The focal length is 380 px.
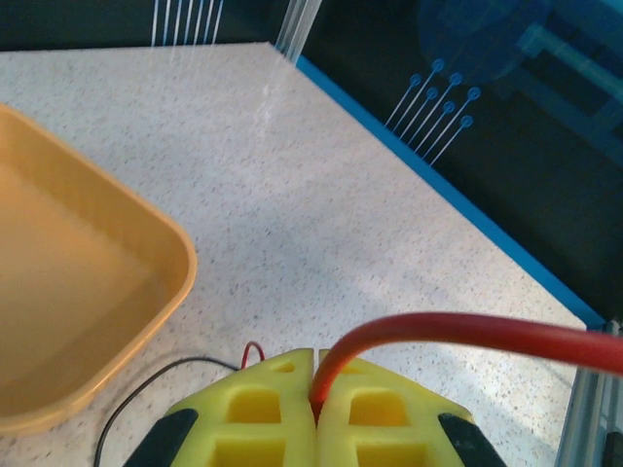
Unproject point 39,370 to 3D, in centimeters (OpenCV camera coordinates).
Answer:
(-17.8, 9.0, 24.5)

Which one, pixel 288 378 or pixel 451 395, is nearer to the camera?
pixel 288 378

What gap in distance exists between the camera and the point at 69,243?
0.306m

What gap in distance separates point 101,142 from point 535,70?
0.559m

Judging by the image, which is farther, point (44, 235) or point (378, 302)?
point (378, 302)

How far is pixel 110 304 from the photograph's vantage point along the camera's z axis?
0.949ft

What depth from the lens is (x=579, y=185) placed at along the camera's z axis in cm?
53.4

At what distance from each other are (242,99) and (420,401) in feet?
1.781

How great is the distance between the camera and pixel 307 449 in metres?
0.055

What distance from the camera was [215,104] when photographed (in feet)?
1.687

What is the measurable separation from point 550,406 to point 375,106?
1.732 feet

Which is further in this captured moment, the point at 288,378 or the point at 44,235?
the point at 44,235

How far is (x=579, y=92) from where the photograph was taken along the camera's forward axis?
0.496 meters

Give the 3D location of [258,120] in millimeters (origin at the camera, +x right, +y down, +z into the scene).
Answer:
(-74, -158, 531)

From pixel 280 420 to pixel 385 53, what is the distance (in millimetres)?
682

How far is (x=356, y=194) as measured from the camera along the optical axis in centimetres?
51.2

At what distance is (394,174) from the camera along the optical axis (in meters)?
0.583

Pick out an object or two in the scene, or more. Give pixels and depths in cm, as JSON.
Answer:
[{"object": "orange tray", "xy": [78, 292], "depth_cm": 28.5}]
